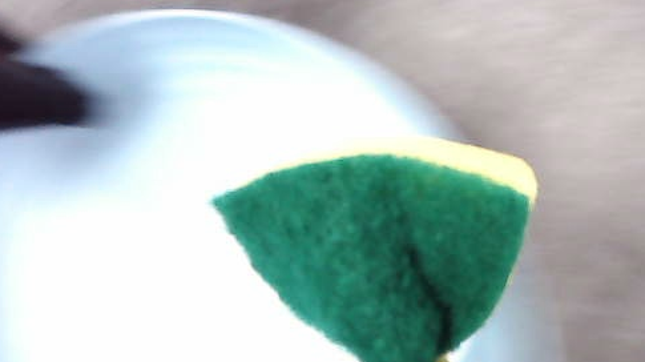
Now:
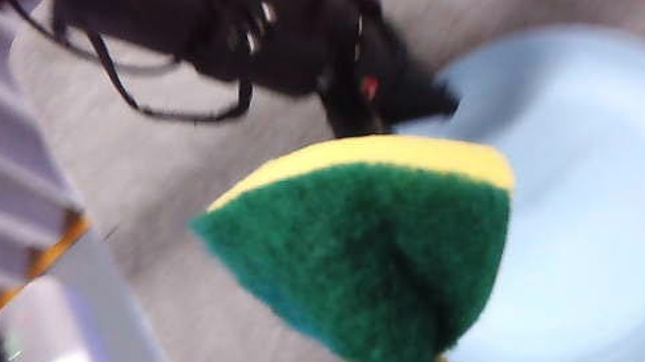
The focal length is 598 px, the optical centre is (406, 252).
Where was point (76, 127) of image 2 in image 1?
out of view
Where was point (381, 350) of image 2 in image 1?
moved
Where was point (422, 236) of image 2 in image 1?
moved
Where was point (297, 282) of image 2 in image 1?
moved
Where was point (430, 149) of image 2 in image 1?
moved
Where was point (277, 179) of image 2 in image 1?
moved
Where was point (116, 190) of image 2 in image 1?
out of view
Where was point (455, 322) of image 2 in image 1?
on the gripper
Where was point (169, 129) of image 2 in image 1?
out of view
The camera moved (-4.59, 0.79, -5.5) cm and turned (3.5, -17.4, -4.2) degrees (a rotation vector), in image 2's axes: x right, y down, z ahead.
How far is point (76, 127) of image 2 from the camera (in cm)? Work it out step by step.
Match in image 1: out of view, so can't triangulate
Depth by eye ≈ 53.9 cm
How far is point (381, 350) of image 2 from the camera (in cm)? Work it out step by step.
Match in image 1: it moved, so can't triangulate
Depth by eye ≈ 9.7 cm
